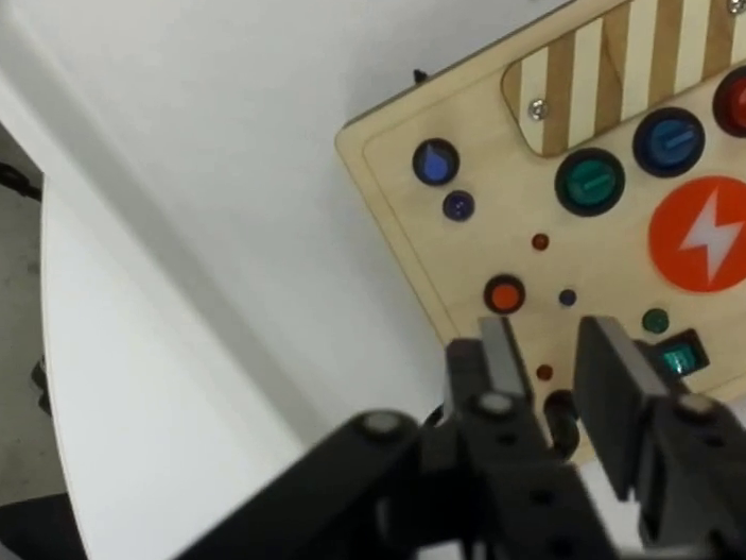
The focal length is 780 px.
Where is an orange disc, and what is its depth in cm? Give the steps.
Pixel: (710, 220)
Opposite edges: (710, 176), (710, 292)
Apparent size = 292 - 176 = 116 px
True size ~ 3.8 cm
Distance = focal length * true size / apparent size = 780 * 3.8 / 116 = 25.6 cm
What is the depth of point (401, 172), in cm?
25.6
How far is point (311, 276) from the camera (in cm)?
30.3
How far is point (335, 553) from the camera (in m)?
0.099
